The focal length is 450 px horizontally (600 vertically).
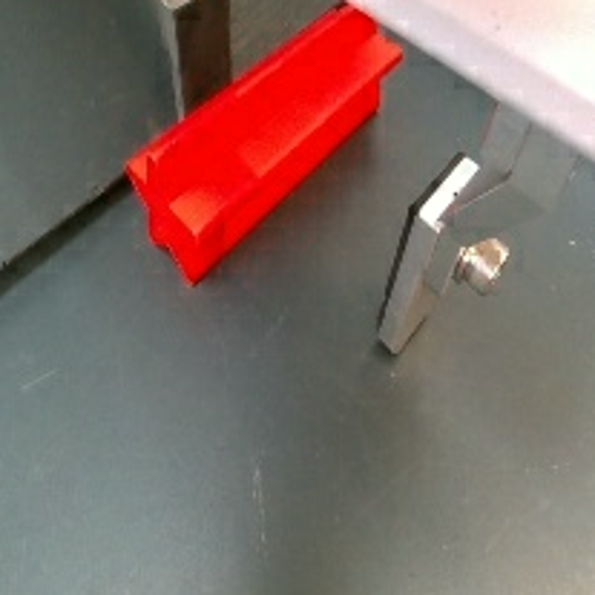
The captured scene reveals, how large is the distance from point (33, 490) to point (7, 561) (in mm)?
13

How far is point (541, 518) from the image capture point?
0.113 m

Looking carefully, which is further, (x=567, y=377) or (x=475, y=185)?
(x=567, y=377)

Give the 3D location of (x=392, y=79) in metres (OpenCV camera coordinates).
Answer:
(0.041, -0.072, 0.200)

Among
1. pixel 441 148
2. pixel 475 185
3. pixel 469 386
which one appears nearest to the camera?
pixel 475 185

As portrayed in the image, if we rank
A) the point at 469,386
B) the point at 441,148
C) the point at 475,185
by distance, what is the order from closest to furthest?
the point at 475,185 < the point at 469,386 < the point at 441,148

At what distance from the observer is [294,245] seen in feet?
0.495

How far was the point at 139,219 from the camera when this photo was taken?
0.502 ft

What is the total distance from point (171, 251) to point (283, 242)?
3.7cm

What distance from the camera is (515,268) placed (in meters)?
0.152

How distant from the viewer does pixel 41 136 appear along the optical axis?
136 millimetres

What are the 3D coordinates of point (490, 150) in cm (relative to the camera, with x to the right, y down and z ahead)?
(4.0, -2.3, 9.8)

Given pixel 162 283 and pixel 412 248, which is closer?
pixel 412 248

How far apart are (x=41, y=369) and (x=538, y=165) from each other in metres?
0.129

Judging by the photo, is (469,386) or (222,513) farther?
(469,386)

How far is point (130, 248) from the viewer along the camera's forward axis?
147mm

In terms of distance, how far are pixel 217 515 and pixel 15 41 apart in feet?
0.399

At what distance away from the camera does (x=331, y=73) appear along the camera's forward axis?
0.164 meters

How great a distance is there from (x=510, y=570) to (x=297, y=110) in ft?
0.380

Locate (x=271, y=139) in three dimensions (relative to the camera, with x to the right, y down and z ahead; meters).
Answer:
(-0.008, -0.038, 0.145)

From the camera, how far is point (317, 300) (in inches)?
5.55

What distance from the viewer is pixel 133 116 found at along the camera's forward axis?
15.4 centimetres

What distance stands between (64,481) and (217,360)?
4.6cm
